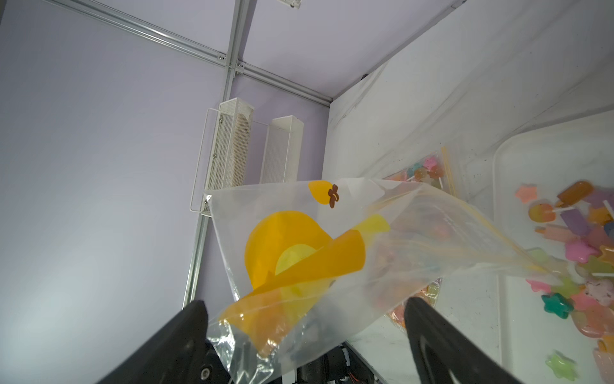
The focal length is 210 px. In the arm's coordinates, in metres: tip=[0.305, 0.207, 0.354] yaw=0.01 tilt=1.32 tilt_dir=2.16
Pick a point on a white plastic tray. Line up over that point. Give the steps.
White plastic tray: at (529, 165)
Spot straight below the gripper: (603, 312)
Offset right in the image ≈ 0.006 m, ignoring height (the point only appears left of the landing spot because of the viewpoint)
Offset up in the image ≈ 0.160 m
Image right, in the arm's axes = (cos(yaw), sin(yaw)) = (cos(0.01), sin(0.01)) = (1.000, 0.010)
Image up, in the arm's axes = (-sin(yaw), cos(yaw)) = (-0.010, 1.000)
Move = offset right · image right + offset up · image up = 0.006 · (1.000, 0.010) + 0.160 · (-0.010, 1.000) = (0.004, 0.160) m
Target = tip + move = (0.305, 0.207) + (0.004, 0.160) = (0.309, 0.367) m
Distance to move = √(0.004² + 0.160²) = 0.160 m
Lined up before moving (within 0.02 m)? 0.160 ≥ 0.02, so no
